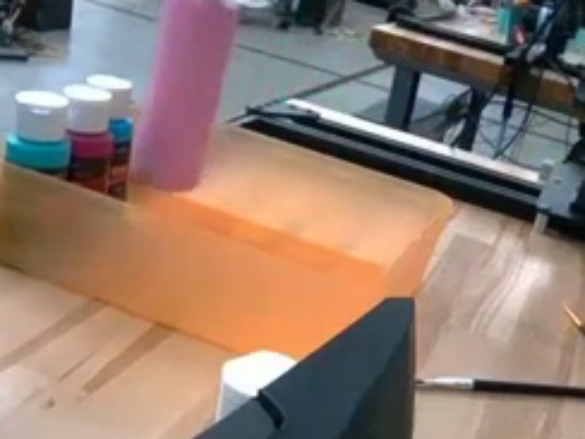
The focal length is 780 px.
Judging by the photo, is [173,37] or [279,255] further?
[173,37]

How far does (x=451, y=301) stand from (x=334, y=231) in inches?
4.78

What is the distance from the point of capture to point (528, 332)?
0.534 metres

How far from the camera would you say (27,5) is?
3822mm

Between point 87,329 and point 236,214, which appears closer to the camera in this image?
point 87,329

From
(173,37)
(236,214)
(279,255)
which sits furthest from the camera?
(236,214)

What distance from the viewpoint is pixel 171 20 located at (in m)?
0.543

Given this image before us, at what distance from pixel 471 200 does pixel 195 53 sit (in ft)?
1.183

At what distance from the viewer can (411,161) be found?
876 millimetres

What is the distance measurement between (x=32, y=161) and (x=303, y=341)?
19.4cm

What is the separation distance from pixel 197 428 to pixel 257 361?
132 mm

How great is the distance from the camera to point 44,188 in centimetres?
46.6

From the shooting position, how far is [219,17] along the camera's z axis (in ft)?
1.765

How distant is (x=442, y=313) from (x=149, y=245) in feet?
0.694

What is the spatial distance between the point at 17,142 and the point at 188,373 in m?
0.174

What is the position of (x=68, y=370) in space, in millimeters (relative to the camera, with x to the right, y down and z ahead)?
(-109, 76, 423)

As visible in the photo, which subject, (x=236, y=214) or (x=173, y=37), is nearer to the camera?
(x=173, y=37)

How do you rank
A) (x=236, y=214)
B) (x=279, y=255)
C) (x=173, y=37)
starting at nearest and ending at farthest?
(x=279, y=255)
(x=173, y=37)
(x=236, y=214)

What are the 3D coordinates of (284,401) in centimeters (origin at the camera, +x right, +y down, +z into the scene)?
(0.0, 1.7, 7.7)

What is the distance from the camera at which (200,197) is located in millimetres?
631

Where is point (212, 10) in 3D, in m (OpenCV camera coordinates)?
(-0.050, -0.137, 0.534)

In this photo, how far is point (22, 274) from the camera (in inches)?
19.83

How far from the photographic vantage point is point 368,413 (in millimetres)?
76
